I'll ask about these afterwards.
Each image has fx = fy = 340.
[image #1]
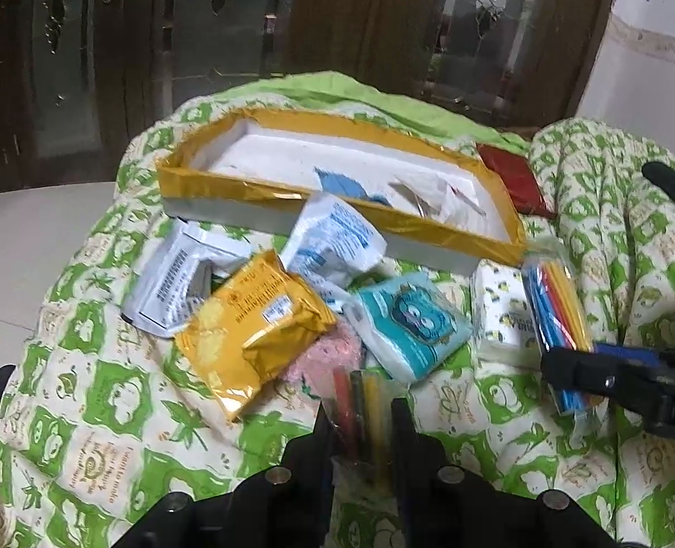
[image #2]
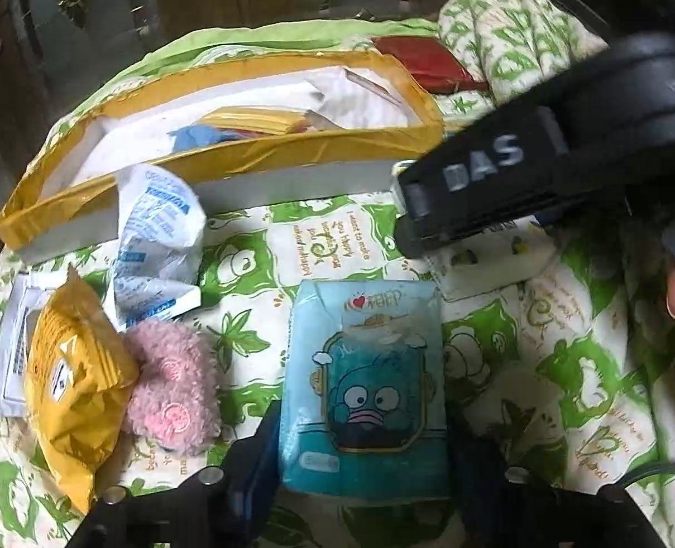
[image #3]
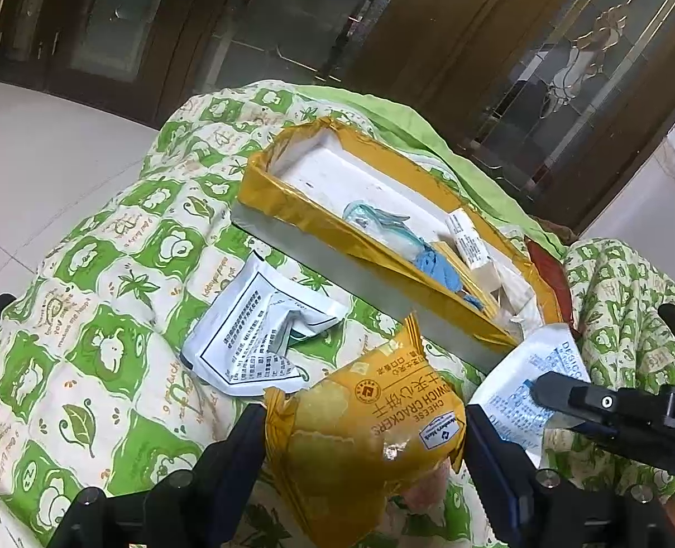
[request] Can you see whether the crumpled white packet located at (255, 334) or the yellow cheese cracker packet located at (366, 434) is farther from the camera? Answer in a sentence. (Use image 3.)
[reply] Between the crumpled white packet located at (255, 334) and the yellow cheese cracker packet located at (366, 434), the one lying at greater depth is the crumpled white packet.
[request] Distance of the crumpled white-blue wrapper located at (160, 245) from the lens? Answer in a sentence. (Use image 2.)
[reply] The image puts the crumpled white-blue wrapper located at (160, 245) at a depth of 12.8 cm.
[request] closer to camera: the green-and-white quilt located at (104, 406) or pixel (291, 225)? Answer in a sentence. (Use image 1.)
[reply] Depth-wise, of the green-and-white quilt located at (104, 406) and pixel (291, 225), the nearer is the green-and-white quilt located at (104, 406).
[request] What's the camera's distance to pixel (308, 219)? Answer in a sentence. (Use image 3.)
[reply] Measured from the camera, pixel (308, 219) is 20.0 cm away.
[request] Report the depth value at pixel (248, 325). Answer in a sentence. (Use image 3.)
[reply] Relative to the camera, pixel (248, 325) sits at a depth of 16.3 cm.
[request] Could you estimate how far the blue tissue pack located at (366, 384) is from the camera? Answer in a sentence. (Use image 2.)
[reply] The image puts the blue tissue pack located at (366, 384) at a depth of 9.7 cm.
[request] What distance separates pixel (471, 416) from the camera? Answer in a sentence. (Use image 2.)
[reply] Looking through the camera, pixel (471, 416) is about 10.8 cm away.
